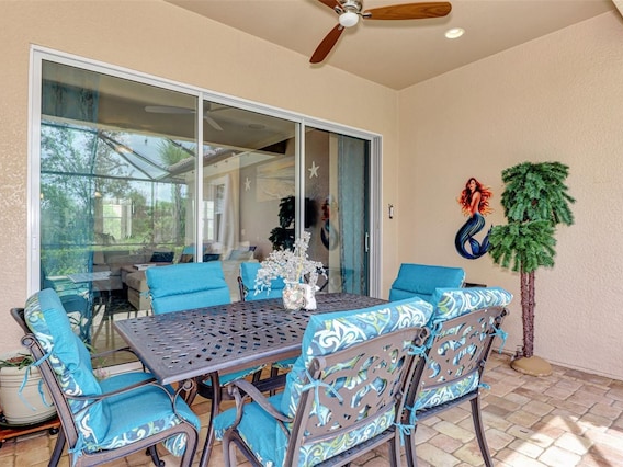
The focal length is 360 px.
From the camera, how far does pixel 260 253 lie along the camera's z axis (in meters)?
3.99

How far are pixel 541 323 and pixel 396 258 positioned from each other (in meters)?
1.90

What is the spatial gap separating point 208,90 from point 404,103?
283cm

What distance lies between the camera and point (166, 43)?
3156 mm

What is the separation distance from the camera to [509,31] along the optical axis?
3527 mm

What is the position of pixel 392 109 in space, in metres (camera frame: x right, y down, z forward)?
(1.13, -1.75, 5.05)

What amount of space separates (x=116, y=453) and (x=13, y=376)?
1.29 meters

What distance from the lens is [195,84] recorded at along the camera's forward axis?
10.9ft

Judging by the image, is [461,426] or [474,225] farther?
[474,225]

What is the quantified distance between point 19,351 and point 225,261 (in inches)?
68.3

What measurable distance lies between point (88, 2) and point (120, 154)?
45.1 inches

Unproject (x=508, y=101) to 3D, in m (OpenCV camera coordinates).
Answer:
(2.15, -1.45, 3.94)

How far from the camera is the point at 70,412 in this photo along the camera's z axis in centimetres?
134

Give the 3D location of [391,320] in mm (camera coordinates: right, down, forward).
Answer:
(283, 310, 1283)

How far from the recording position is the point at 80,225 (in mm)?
2830

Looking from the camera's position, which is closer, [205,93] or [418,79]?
[205,93]

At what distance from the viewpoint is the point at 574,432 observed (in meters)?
2.34

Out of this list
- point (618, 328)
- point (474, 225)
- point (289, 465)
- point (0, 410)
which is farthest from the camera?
point (474, 225)

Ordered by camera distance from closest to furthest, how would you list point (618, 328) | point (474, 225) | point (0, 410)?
1. point (0, 410)
2. point (618, 328)
3. point (474, 225)

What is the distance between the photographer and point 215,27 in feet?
11.2

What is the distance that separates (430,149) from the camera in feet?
15.4

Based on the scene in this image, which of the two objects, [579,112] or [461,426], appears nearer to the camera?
[461,426]

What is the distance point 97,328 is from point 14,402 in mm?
788
